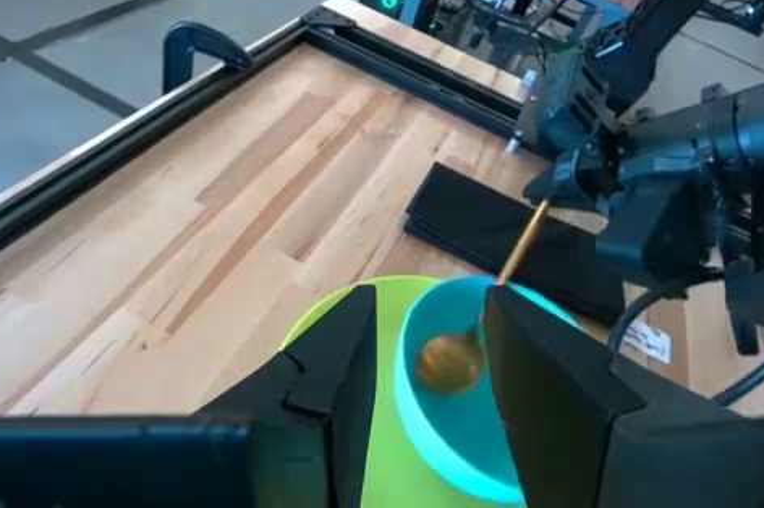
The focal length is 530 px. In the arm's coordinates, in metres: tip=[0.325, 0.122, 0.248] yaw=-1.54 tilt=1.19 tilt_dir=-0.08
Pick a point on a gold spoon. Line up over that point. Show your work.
Gold spoon: at (450, 363)
Spot straight below the gripper: below the picture
Offset right in the picture ≈ 0.084 m
Offset up in the picture ≈ 0.123 m
Picture right, in the arm's axes = (cos(yaw), sin(yaw)) = (cos(-1.54), sin(-1.54)) = (0.031, -1.000)
Picture up, in the arm's axes = (-sin(yaw), cos(yaw)) = (1.000, 0.031)
Move = offset right × picture right + offset up × picture up = 0.084 × (0.031, -1.000) + 0.123 × (1.000, 0.031) = (0.126, -0.080) m
New position = tip + move = (0.325, 0.122) + (0.126, -0.080) = (0.451, 0.042) m
Length of the move = √(0.126² + (-0.080)²) = 0.149 m
Lined up to begin with (within 0.02 m)? 0.149 ≥ 0.02, so no
